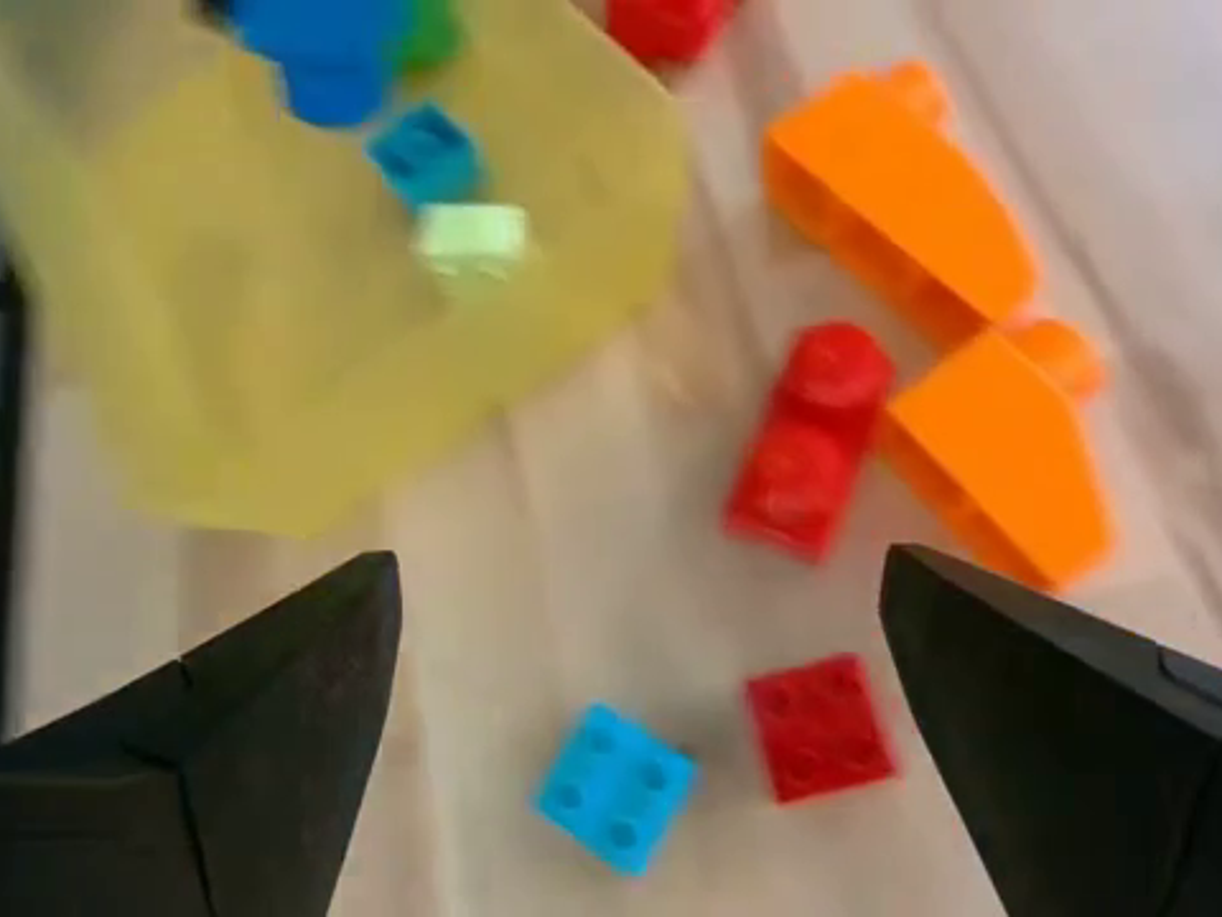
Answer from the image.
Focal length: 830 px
1. Ranking the objects by how close they appear to the image's bottom edge, closest first, does the red brick seen at (805, 439) rank above the small light-blue brick seen at (612, 783)?
no
2. Sweeping your gaze from the left side of the picture, which of the small light-blue brick seen at (612, 783) or the red brick seen at (805, 439) would you notice earlier?
the small light-blue brick
3. If I'm facing the camera, should I look to my right or left of the red brick seen at (805, 439) to find the small light-blue brick seen at (612, 783)?
right
4. Cropping away the lower part of the picture bit by bit, which of the red brick seen at (805, 439) or the small light-blue brick seen at (612, 783) is the last to remain?
the red brick
